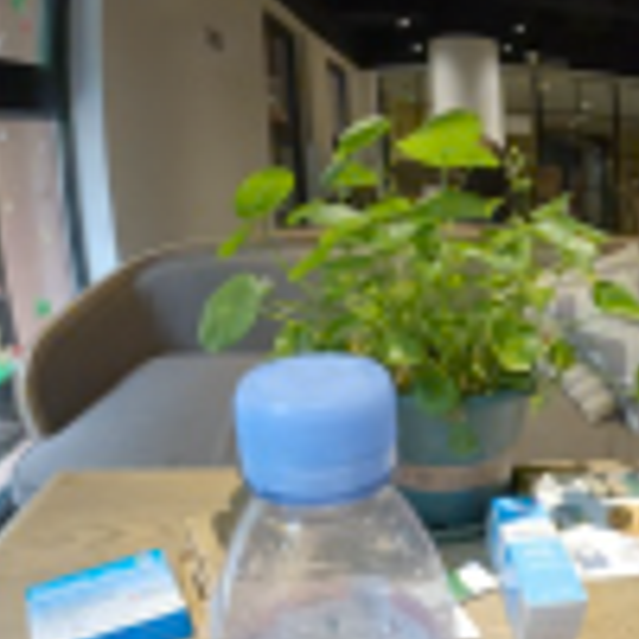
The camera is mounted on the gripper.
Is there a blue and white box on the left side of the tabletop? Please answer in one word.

Yes

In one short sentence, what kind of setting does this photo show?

The photo shows an indoor seating area with a sofa and a wooden table.

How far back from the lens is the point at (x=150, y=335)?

1.46 meters

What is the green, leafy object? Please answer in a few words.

A potted plant

